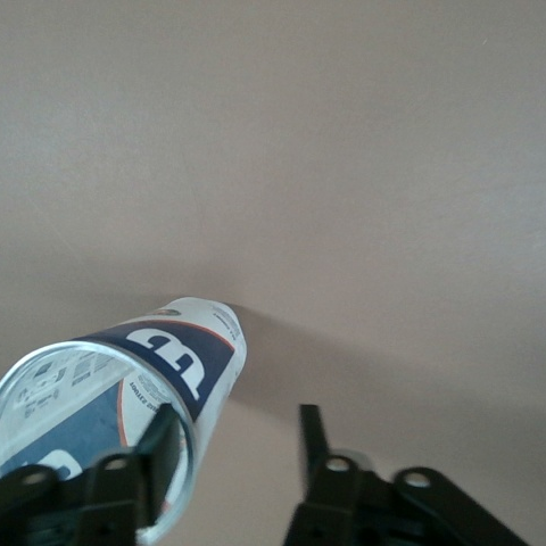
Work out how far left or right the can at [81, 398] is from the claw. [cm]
7.7 to the left
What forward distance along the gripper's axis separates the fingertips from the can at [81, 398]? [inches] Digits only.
1.8
